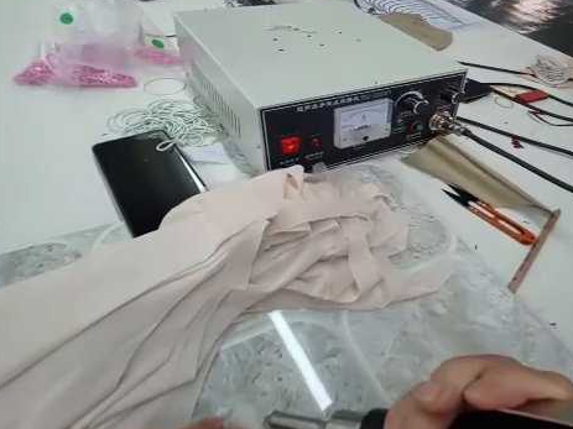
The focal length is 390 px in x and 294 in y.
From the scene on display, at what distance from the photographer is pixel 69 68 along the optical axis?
0.47 metres

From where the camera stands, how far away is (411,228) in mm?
380

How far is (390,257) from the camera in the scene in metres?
0.36

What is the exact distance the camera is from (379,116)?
0.37 metres

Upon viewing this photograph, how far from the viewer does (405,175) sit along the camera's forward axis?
1.401ft

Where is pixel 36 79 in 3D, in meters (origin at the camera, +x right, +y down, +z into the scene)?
(-0.324, -0.231, 0.483)

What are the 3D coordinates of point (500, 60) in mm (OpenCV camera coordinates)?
(402, -373, 633)

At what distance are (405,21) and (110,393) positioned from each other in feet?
2.83

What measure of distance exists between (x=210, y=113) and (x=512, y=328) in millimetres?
413

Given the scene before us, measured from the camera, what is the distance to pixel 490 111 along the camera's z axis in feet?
1.76

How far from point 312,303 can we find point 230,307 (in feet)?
0.19

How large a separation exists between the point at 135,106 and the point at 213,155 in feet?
0.50

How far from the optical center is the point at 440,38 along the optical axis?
2.209 ft

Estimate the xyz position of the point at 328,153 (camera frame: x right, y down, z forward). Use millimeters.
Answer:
(43, -83, 392)

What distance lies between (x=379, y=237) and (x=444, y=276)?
0.07 metres

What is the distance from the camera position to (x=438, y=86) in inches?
15.47

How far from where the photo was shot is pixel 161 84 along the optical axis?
1.680 ft
